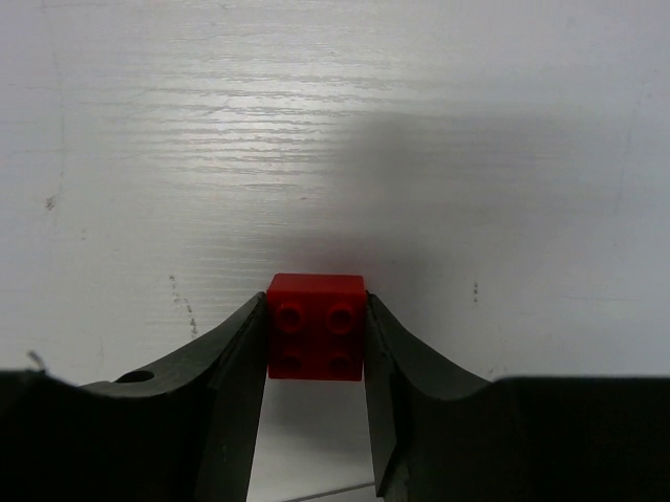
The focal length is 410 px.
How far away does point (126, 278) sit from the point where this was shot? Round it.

~0.15 meters

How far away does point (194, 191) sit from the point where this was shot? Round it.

~0.14 meters

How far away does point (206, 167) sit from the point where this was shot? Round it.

~0.14 meters

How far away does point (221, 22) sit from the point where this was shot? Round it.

~0.13 meters

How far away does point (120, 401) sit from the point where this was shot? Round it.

~0.04 meters

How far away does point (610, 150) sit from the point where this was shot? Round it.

~0.13 meters

